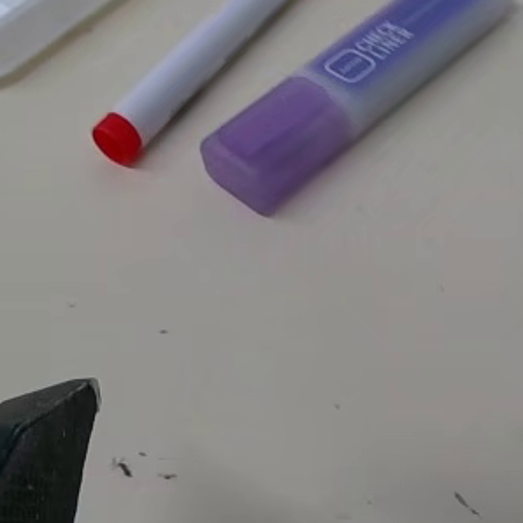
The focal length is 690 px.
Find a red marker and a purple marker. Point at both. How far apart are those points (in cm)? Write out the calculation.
Red marker: at (141, 116), depth ≈ 19.6 cm
Purple marker: at (265, 155), depth ≈ 18.2 cm
Gap in the image plane ≈ 3.8 cm
Depth gap = 19.6 - 18.2 = 1.4 cm
Distance = sqrt(gap in the image plane^2 + depth gap^2) = sqrt(3.8^2 + 1.4^2) = 4.0 cm
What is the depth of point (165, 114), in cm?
20.2
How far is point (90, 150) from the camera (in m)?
0.20
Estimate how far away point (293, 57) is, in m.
0.21
